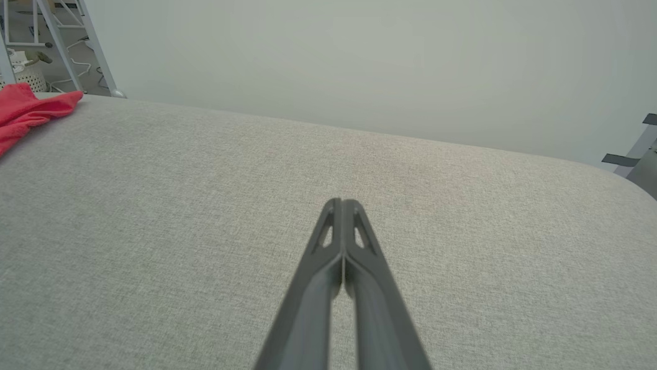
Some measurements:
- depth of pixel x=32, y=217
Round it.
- The range from the camera to pixel x=32, y=217 is 28cm.
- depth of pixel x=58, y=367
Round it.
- The range from the camera to pixel x=58, y=367 is 19cm.
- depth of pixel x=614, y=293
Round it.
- The range from the camera to pixel x=614, y=293 is 25cm.
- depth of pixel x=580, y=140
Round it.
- The range from the camera to pixel x=580, y=140 is 57cm.
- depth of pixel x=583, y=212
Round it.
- The range from the camera to pixel x=583, y=212 is 33cm.
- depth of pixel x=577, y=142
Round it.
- The range from the camera to pixel x=577, y=142 is 58cm.
